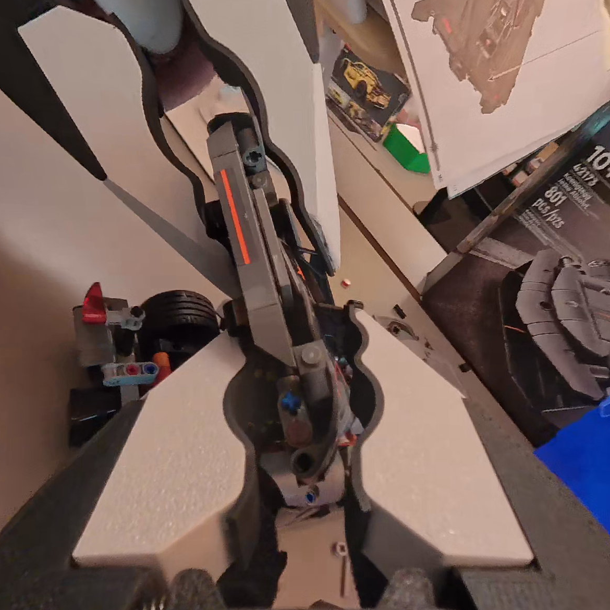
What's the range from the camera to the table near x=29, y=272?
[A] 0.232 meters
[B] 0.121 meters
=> A
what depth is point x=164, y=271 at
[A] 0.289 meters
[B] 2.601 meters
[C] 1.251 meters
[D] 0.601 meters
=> A
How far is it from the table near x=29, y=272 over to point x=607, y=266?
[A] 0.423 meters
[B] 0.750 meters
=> A
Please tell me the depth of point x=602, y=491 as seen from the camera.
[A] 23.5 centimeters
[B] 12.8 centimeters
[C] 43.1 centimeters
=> A
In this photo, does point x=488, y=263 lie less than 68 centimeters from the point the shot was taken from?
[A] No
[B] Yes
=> B
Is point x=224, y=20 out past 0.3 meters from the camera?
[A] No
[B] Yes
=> A
